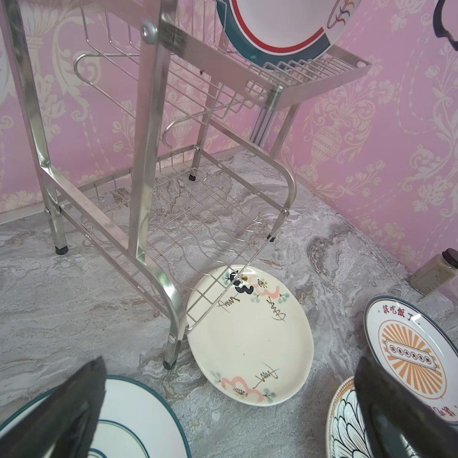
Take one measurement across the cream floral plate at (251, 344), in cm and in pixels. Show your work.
True size ≈ 19.6 cm
Edges: (248, 403), (253, 268)
Apparent size = √((253 - 248)² + (403 - 268)²) = 135 px
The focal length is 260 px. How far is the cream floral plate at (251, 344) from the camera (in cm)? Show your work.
Depth = focal length · true size / apparent size = 260 · 19.6 / 135 = 37.7 cm
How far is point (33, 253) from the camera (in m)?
0.375
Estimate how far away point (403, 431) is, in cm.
7.1
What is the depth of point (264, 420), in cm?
32.6
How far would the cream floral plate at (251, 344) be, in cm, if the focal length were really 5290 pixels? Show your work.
Depth = focal length · true size / apparent size = 5290 · 19.6 / 135 = 768.0 cm
